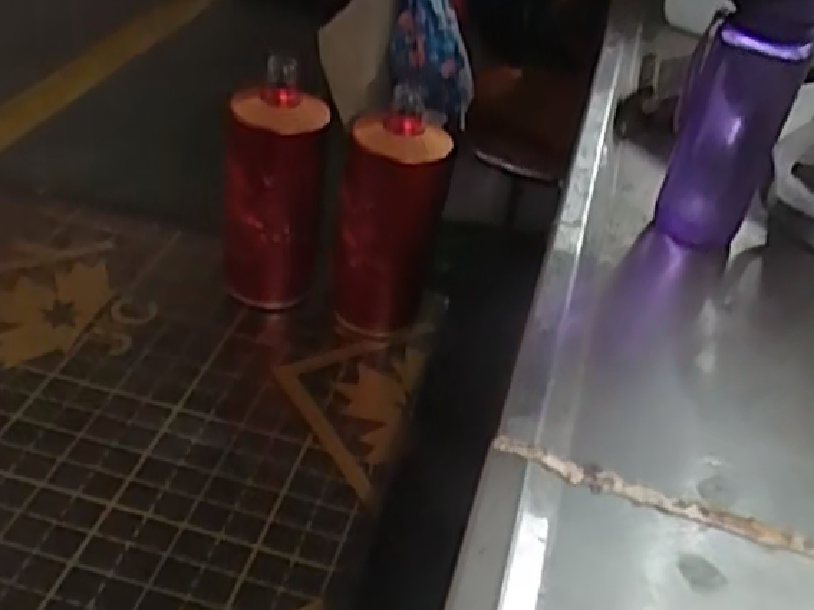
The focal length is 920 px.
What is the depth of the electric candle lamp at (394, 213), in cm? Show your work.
Endpoints: (410, 87), (370, 336)
Actual size ≈ 21.0 cm
Apparent size = √((410 − 370)² + (336 − 87)²) = 252 px
Depth = focal length × actual size / apparent size = 920 × 21.0 / 252 = 76.7 cm
